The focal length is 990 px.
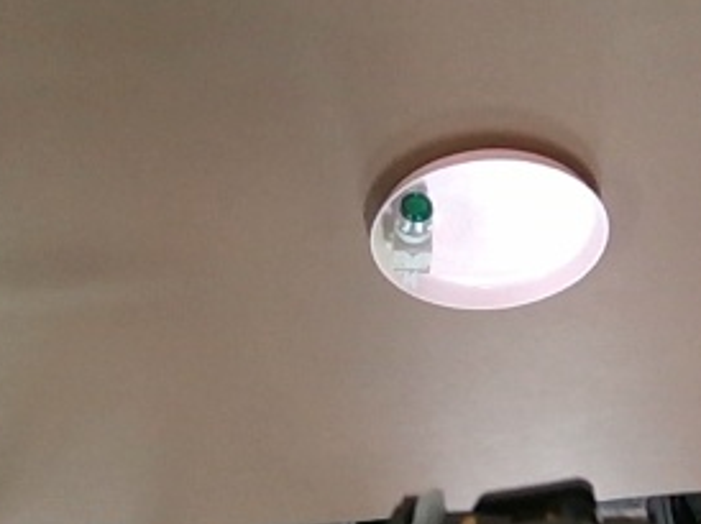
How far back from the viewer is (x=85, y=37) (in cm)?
63.9

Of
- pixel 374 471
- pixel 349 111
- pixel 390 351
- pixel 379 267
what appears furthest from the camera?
pixel 374 471

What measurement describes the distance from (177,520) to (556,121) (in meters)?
0.757

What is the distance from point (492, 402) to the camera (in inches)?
39.19

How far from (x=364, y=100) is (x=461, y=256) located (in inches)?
6.82

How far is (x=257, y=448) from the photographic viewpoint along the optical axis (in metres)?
1.073

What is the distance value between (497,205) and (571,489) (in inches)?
19.71

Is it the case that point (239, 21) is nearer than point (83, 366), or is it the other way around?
point (239, 21)

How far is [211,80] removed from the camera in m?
0.663

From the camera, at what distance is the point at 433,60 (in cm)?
64.4

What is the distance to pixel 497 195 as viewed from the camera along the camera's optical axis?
735 millimetres

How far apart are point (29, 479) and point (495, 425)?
501 mm

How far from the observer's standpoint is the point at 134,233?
0.787 meters

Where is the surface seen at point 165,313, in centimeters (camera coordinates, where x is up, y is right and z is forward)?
(-4.5, -15.0, 87.0)

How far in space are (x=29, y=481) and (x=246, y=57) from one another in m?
0.663

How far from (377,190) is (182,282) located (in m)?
0.192

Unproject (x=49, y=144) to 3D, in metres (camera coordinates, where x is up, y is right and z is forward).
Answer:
(0.076, -0.194, 0.714)

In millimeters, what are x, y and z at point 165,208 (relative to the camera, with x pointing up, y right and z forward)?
(37, -130, 764)

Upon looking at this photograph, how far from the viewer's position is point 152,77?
663 millimetres

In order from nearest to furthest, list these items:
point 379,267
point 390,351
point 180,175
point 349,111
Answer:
point 349,111 → point 180,175 → point 379,267 → point 390,351

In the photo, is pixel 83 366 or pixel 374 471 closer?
pixel 83 366

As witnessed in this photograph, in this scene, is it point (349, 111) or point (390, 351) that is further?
point (390, 351)

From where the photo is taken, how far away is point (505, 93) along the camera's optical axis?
66.3 cm
